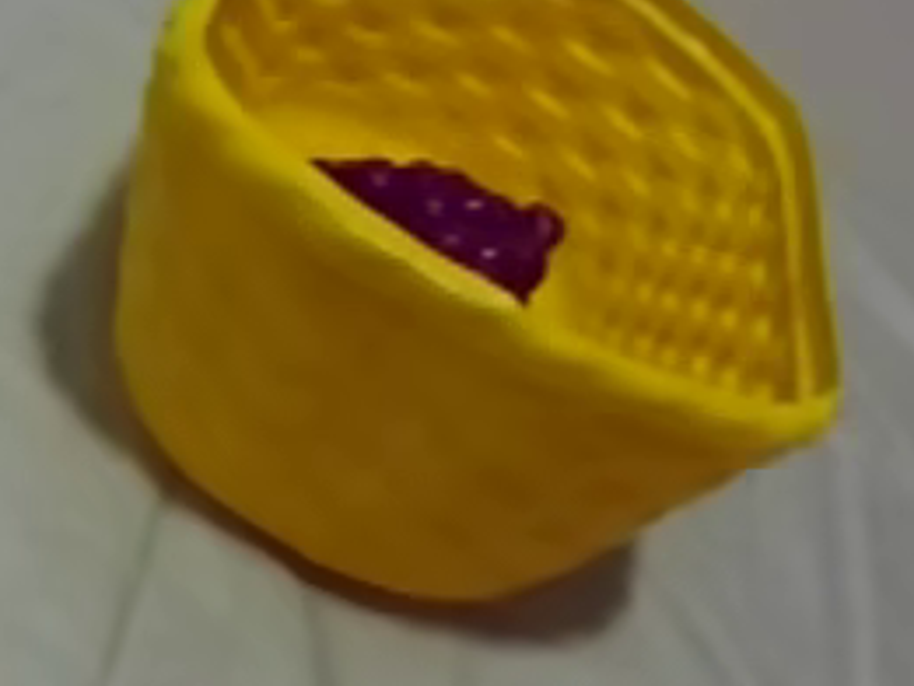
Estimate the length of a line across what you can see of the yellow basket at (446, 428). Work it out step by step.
Physical span ≈ 15.6 cm
Opposite edges: (161, 43), (751, 464)
Span in pixels = √((751 - 161)² + (464 - 43)²) = 725 px
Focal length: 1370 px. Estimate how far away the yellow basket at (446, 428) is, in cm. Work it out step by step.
Depth = focal length · physical span / span in pixels = 1370 · 15.6 / 725 = 29.5 cm
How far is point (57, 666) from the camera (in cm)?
29.2
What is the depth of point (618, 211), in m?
0.46
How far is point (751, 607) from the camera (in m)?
0.42
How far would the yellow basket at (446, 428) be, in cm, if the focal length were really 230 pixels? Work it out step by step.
Depth = focal length · physical span / span in pixels = 230 · 15.6 / 725 = 4.9 cm
